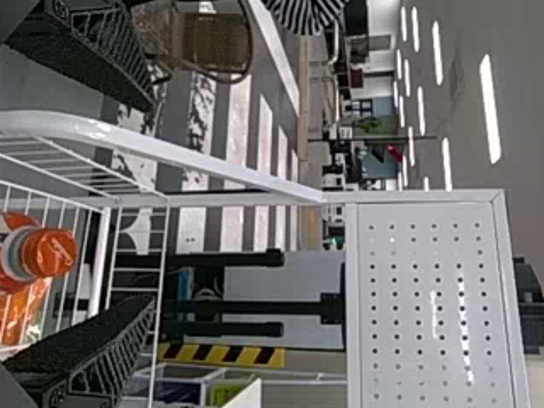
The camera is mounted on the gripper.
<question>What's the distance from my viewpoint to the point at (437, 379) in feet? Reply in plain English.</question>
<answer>Looks like 1.3 feet.</answer>
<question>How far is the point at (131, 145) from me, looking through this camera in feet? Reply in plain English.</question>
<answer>I'd estimate 1.0 feet.</answer>
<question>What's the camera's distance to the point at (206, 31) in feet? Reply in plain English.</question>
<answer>Looks like 5.9 feet.</answer>
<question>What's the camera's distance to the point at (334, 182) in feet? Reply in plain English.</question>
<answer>Roughly 31.3 feet.</answer>
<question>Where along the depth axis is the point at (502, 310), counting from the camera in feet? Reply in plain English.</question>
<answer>Looks like 1.3 feet.</answer>
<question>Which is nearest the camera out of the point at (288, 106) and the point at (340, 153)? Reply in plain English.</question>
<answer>The point at (288, 106) is in front.</answer>
